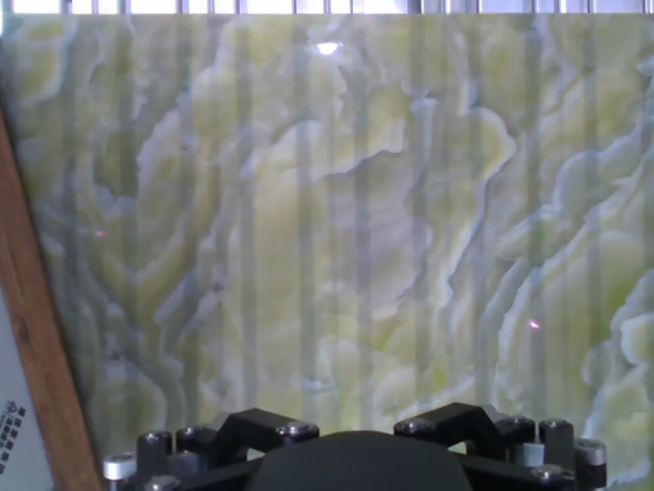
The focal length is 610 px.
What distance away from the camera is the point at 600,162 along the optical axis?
41.6 centimetres

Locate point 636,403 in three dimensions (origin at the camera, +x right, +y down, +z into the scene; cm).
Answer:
(21.4, 10.9, 41.5)

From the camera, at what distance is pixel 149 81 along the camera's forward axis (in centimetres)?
43.1

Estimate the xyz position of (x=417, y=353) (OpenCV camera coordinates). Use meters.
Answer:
(0.063, 0.075, 0.423)

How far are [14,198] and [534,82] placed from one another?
0.359 meters

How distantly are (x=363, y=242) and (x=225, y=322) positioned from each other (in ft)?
0.359

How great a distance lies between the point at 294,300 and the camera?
0.427 m

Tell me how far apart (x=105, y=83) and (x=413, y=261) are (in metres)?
0.243

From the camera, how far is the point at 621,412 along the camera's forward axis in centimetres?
41.6

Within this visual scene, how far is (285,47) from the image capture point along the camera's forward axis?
1.400 ft

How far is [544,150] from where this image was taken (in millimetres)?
418

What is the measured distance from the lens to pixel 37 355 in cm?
41.0

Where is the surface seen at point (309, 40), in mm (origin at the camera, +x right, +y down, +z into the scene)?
(-12, -142, 426)

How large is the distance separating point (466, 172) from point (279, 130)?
0.132m

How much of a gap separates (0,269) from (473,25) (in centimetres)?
35.0

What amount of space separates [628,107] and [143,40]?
1.106 feet

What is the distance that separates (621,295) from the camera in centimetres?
41.5

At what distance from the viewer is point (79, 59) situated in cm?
43.3
